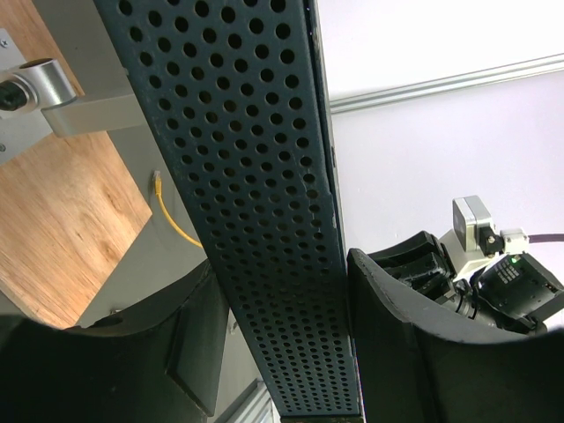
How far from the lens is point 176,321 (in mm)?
79

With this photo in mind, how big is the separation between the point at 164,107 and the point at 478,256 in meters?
0.334

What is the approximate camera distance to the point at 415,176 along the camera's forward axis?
0.911 metres

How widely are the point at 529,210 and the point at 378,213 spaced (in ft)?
1.205

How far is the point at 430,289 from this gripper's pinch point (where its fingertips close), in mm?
249

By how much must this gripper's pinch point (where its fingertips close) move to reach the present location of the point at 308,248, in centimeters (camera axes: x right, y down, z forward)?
(0.6, -0.8, -4.5)

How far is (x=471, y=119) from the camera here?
0.894 m

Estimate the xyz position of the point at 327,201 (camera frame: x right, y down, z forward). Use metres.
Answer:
(0.011, -0.003, 0.094)

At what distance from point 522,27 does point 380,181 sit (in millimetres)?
469

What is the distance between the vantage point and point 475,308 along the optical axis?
35.7 cm

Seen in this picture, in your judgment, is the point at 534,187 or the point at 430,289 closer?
the point at 430,289

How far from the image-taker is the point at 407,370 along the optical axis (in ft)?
0.233

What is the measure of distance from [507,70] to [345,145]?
44.1cm

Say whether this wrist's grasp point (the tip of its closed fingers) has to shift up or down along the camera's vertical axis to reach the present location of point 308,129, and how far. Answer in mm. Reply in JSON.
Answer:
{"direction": "up", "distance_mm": 39}

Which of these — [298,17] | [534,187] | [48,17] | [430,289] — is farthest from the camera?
[534,187]

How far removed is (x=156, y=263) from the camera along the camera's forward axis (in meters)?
0.535

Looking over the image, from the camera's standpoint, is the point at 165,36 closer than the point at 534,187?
Yes

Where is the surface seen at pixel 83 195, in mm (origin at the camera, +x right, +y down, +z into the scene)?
(-238, -20, 399)

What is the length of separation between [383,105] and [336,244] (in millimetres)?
924

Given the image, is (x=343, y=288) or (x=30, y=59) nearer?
(x=343, y=288)

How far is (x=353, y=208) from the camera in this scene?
938 mm

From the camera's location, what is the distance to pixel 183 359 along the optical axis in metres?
0.083

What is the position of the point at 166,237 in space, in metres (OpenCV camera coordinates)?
(-0.200, 0.042, 0.570)

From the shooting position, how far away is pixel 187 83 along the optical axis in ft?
0.254

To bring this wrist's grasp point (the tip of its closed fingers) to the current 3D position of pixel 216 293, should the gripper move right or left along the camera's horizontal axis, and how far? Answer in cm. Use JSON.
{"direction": "left", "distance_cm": 2.5}

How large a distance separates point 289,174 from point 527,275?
0.349 m

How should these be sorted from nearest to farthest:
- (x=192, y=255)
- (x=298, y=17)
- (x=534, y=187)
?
(x=298, y=17), (x=192, y=255), (x=534, y=187)
